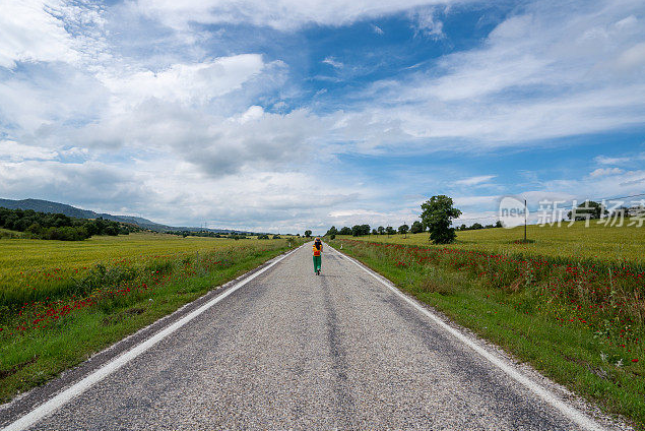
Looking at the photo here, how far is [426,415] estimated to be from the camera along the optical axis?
307 centimetres

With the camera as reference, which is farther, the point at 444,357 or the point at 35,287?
the point at 35,287

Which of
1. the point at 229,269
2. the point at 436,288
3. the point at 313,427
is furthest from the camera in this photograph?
the point at 229,269

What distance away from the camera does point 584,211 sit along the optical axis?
63440 mm

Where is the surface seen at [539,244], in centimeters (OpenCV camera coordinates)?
(1914, 261, 2873)

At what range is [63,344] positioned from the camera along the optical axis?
484cm

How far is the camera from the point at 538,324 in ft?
22.1

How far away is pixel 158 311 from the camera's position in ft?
22.4

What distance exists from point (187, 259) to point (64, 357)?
1250 centimetres

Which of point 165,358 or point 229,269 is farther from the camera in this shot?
point 229,269

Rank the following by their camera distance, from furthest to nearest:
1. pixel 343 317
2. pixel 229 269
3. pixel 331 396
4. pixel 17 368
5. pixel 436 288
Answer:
pixel 229 269 > pixel 436 288 > pixel 343 317 > pixel 17 368 > pixel 331 396

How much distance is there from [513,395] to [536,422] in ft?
1.72

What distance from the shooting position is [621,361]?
495 cm

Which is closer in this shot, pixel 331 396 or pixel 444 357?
pixel 331 396

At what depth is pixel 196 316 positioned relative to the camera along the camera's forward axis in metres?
6.64

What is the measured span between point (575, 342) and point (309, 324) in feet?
15.7

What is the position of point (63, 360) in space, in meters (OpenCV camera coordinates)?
(-3.41, 1.91, 4.21)

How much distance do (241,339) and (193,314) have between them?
2.11 m

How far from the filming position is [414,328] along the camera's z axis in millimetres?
6100

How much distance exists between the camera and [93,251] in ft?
73.0

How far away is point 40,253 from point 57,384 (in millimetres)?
21369

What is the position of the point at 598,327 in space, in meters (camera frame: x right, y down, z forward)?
(5.89, 2.41, 6.98)

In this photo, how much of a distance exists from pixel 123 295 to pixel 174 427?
653 centimetres
